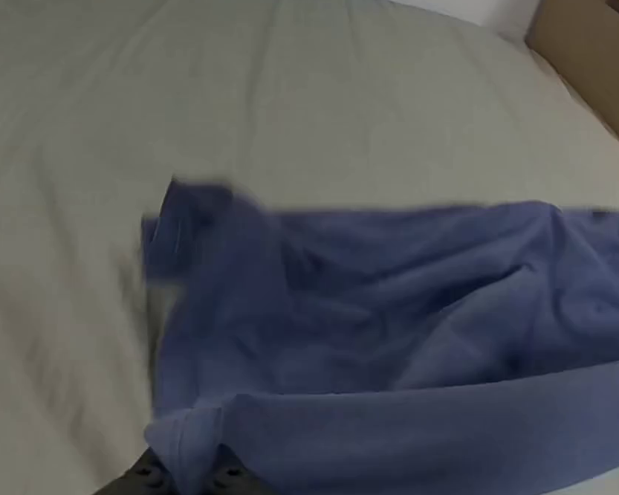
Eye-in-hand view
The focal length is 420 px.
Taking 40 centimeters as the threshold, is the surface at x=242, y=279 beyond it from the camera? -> nope
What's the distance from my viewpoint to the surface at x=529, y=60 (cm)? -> About 76.8 centimeters from the camera.
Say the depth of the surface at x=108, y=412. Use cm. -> Looks like 16.8 centimeters.
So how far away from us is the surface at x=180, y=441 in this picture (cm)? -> Depth: 9.1 centimeters.
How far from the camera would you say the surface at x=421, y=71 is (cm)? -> Estimated at 52.2 centimeters.
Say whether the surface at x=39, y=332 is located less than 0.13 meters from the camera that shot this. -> nope
